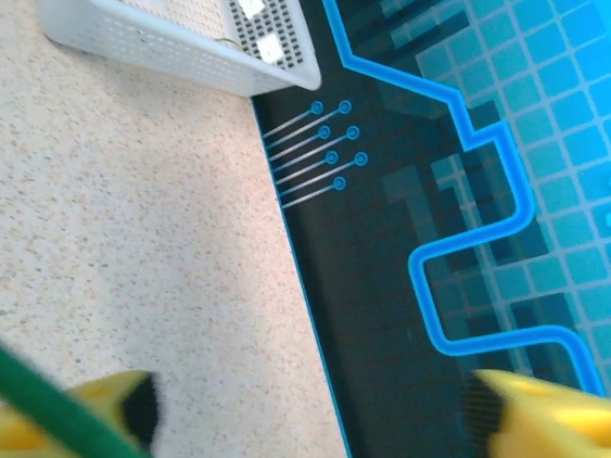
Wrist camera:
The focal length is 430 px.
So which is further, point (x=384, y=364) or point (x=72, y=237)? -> point (x=384, y=364)
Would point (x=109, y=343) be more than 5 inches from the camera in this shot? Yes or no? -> yes
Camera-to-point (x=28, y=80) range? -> roughly 13.8 inches
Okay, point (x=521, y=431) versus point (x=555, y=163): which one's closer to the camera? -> point (x=521, y=431)
